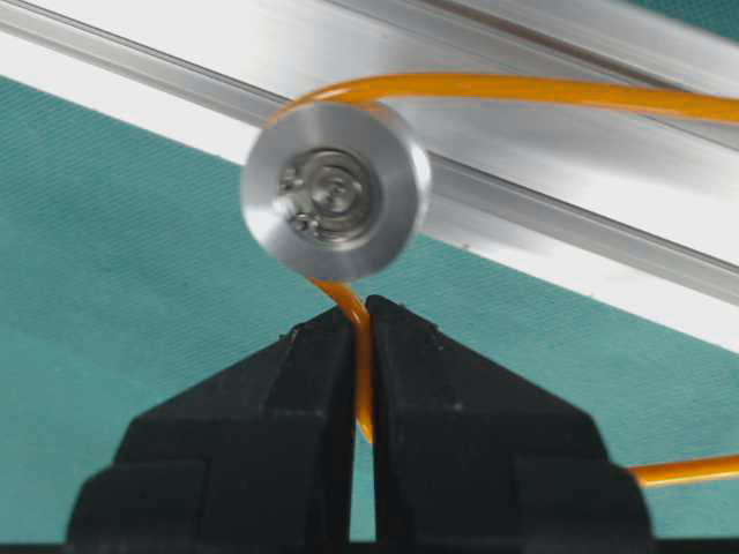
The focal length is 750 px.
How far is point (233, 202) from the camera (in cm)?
21.1
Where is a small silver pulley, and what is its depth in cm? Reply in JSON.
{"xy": [337, 173], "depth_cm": 13.8}
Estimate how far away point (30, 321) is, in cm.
23.9
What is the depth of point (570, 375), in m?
0.213
